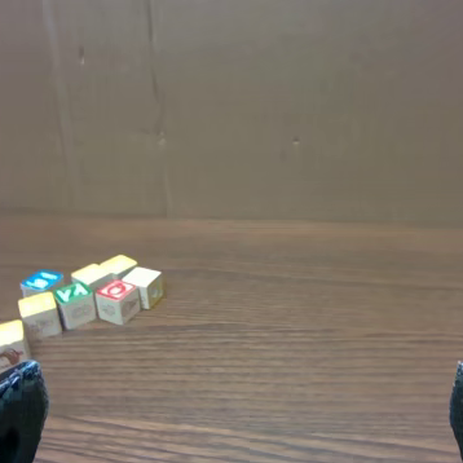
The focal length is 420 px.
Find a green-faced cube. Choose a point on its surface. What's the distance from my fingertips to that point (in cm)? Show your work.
Where the fingertips would meet: pixel (245, 385), depth: about 9.5 cm
Green-faced cube: pixel (75, 296), depth: about 39.9 cm
Forward = object depth - fingertip depth = 39.9 - 9.5 = 30.4 cm
Right of the fingertips: about -16.2 cm
Down from the fingertips: about 2.8 cm
Straight-line distance = sqrt(forward^2 + right^2 + down^2) = sqrt(30.4^2 + (-16.2)^2 + 2.8^2) = 34.6 cm
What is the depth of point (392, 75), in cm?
53.3
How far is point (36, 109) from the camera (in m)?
0.602
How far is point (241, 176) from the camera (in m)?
0.611
